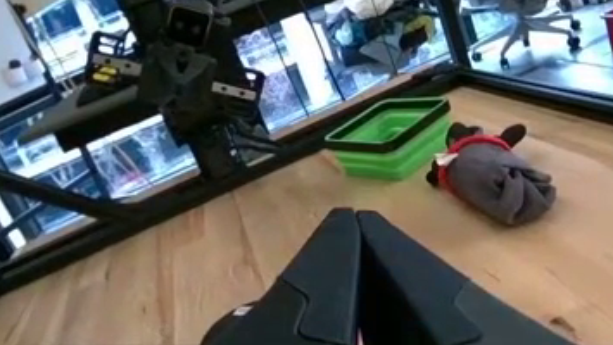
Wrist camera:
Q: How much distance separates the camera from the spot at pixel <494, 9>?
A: approximately 322 cm
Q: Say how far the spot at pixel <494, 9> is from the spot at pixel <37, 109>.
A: approximately 266 cm
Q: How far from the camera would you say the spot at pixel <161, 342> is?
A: approximately 49 cm
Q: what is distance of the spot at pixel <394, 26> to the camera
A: approximately 305 cm
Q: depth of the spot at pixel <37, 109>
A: approximately 301 cm
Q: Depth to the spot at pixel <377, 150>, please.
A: approximately 59 cm
